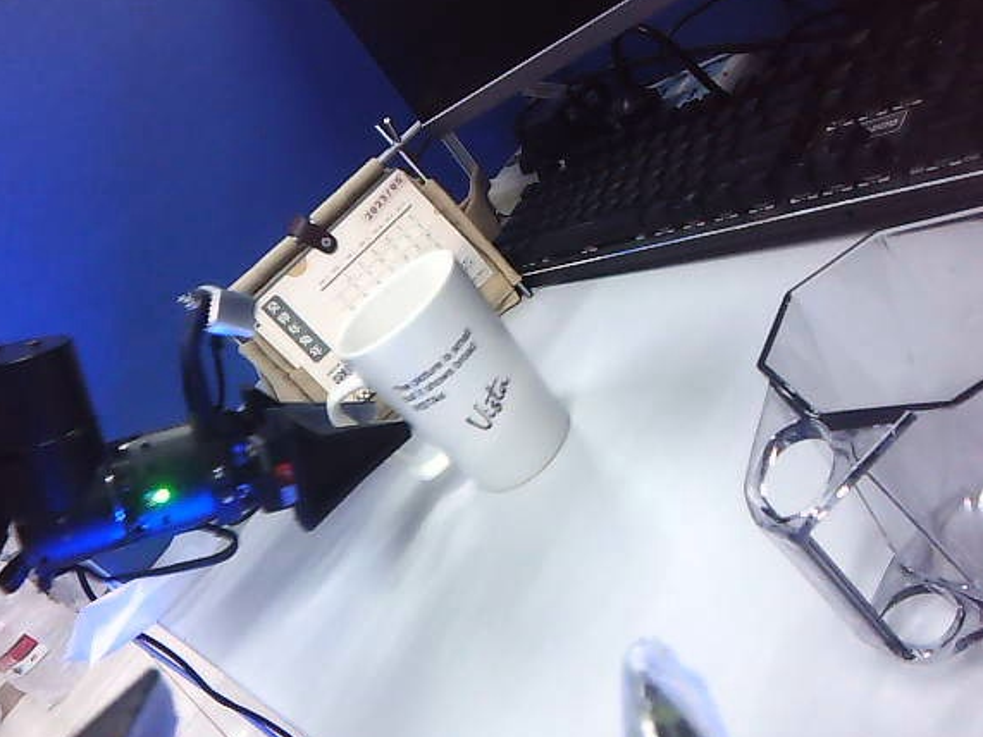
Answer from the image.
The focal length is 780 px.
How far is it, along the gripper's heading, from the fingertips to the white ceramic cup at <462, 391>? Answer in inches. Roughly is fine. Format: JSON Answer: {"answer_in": 11}
